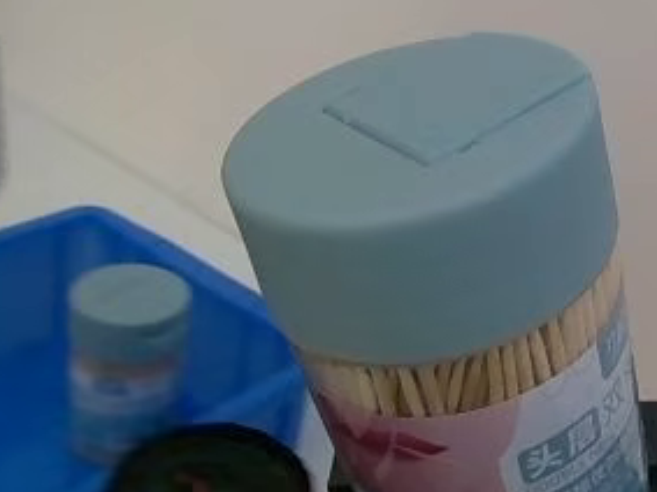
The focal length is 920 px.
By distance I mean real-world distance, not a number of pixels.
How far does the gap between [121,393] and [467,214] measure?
1.149ft

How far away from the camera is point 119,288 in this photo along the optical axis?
0.425 meters

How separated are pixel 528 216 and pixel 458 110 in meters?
0.019

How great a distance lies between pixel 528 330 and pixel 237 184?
0.037 metres

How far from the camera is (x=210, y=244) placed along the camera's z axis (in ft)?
2.096

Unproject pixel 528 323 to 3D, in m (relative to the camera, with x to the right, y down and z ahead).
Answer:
(0.022, 0.009, 0.101)

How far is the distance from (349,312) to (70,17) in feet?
2.194

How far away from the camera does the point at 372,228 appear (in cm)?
9.4

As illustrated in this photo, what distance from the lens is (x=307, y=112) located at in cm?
11.8

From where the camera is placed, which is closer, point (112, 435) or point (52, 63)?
point (112, 435)

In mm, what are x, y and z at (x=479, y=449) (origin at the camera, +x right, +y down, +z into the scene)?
(18, 24, 111)

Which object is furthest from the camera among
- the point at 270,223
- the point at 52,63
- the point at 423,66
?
the point at 52,63

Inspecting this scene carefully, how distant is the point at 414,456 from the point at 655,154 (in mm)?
343

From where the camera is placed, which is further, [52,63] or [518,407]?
[52,63]

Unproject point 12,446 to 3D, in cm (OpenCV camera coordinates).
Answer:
(-14.0, 8.9, 45.2)

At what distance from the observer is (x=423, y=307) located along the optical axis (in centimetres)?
9.8

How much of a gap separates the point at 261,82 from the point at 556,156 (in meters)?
0.510

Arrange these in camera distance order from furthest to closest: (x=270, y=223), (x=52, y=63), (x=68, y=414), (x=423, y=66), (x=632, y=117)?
(x=52, y=63) > (x=68, y=414) > (x=632, y=117) > (x=423, y=66) > (x=270, y=223)

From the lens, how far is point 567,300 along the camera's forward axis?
103mm

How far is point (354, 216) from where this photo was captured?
0.095 m

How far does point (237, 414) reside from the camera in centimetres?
38.8

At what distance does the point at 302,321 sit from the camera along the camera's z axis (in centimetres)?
10.7

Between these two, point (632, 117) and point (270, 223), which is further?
point (632, 117)
